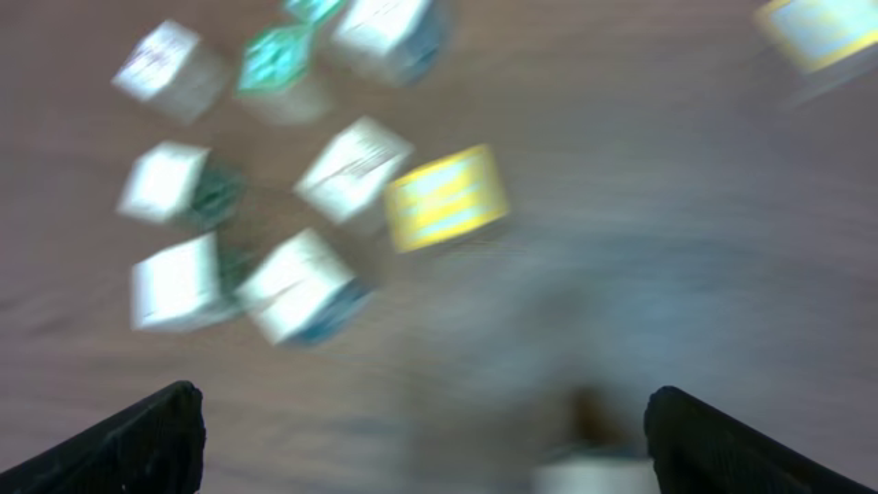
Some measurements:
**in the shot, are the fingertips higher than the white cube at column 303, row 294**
no

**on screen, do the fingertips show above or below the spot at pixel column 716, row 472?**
above

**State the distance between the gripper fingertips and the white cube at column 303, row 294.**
9.1 cm

